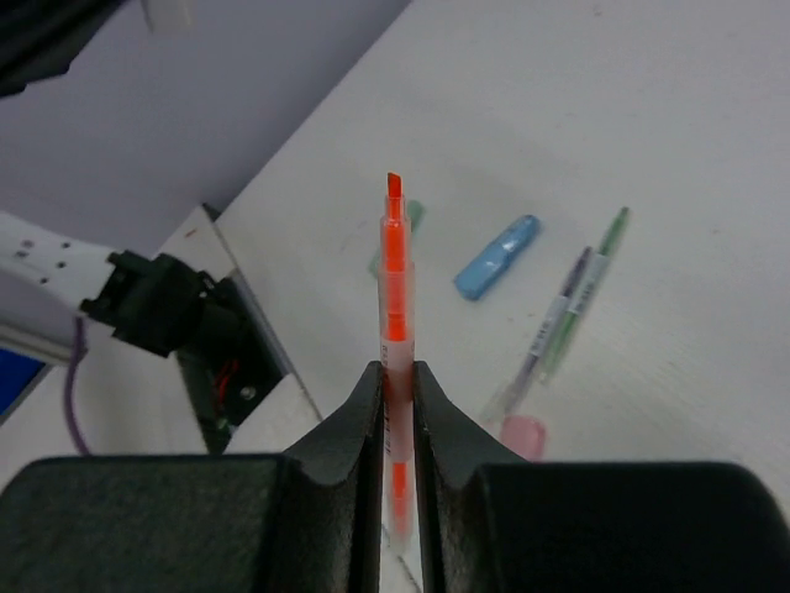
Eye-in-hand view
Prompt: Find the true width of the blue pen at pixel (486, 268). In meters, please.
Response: 0.024 m.

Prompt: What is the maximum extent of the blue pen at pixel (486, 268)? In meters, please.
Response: 0.084 m.

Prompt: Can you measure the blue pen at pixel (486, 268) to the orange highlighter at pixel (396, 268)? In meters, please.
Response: 0.270 m.

